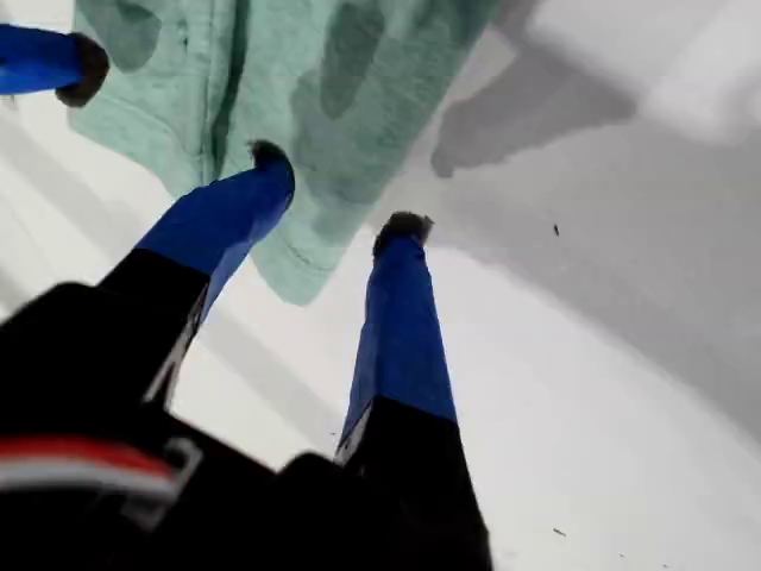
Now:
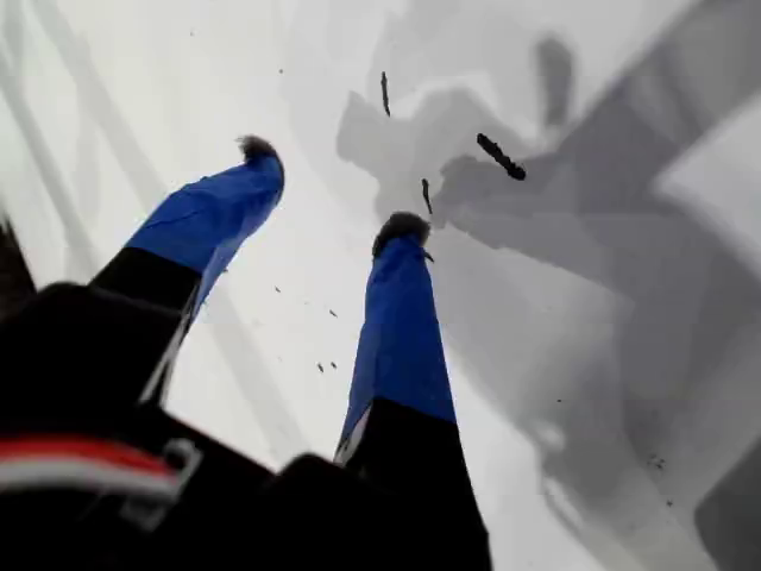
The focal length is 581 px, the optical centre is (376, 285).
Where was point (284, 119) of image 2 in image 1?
[572, 362]
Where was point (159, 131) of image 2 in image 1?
[333, 345]
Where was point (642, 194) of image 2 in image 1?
out of view
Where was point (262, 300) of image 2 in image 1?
[507, 512]
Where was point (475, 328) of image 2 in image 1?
out of view
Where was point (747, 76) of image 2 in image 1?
out of view
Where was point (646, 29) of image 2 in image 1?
out of view
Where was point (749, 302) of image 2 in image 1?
out of view
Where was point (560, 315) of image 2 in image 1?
out of view
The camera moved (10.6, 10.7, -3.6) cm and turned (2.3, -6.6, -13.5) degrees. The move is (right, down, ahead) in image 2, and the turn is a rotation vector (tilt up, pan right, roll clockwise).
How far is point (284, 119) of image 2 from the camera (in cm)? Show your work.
Same point in image 1: (572, 362)
Lens distortion: small
Without the rotation = (572, 362) rotated by (-2.3, 6.6, 13.5) degrees = (623, 444)
Disparity in x = 623 - 284 = 339 px
Pixels from centre = 623 - 376 = 247 px
Depth = (focal length * move right - pixels from centre * move ahead) / disparity = (581 * 10.6 - 247 * (-3.6)) / 339 = (6158.6 - (-889.2)) / 339 = 7047.8 / 339 = 20.8 cm
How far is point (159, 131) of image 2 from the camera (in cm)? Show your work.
Same point in image 1: (333, 345)
Lens distortion: small
Without the rotation = (333, 345) rotated by (-2.3, 6.6, 13.5) degrees = (384, 364)
Disparity in y = 364 - 131 = 233 px
Pixels from centre = 364 - 285 = 79 px
Depth = (focal length * move down - pixels from centre * move ahead) / disparity = (581 * 10.7 - 79 * (-3.6)) / 233 = (6216.7 - (-284.4)) / 233 = 6501.1 / 233 = 27.9 cm
